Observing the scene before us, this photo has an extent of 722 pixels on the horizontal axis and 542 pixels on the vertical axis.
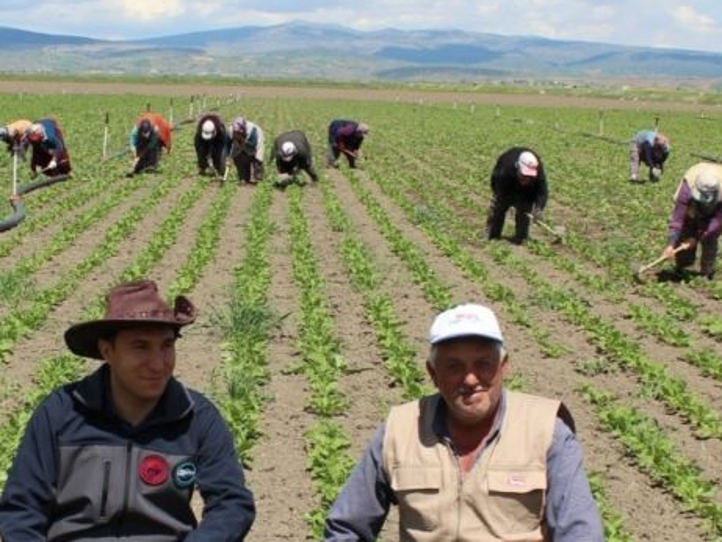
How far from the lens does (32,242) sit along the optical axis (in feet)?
53.9

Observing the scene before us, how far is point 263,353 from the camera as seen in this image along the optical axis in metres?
10.7

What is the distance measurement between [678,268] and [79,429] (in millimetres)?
11695

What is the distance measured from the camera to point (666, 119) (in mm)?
59346

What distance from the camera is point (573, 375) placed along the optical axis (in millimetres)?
10513

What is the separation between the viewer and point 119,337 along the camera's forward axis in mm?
4380

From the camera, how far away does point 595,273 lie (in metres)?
15.4

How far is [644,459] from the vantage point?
8.20 m

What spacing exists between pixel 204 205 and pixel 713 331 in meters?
9.96

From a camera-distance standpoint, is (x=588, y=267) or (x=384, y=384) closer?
(x=384, y=384)

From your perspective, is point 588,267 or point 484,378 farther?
point 588,267

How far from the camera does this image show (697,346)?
1165 cm

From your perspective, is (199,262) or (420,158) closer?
(199,262)

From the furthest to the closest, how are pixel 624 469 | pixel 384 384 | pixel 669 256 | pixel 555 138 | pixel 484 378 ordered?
pixel 555 138, pixel 669 256, pixel 384 384, pixel 624 469, pixel 484 378

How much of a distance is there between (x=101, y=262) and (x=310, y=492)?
7.82 metres

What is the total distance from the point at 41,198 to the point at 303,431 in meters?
13.4

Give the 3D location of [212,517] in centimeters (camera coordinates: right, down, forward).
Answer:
(-48, 79, 454)

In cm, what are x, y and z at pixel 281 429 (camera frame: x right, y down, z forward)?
(-49, 97, 868)

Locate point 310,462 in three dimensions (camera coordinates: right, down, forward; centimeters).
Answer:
(-28, 105, 775)

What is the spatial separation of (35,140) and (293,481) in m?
16.6

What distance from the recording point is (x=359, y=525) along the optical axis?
4.59m

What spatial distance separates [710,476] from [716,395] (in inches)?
82.3

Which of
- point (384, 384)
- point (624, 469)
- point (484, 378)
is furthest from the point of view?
point (384, 384)
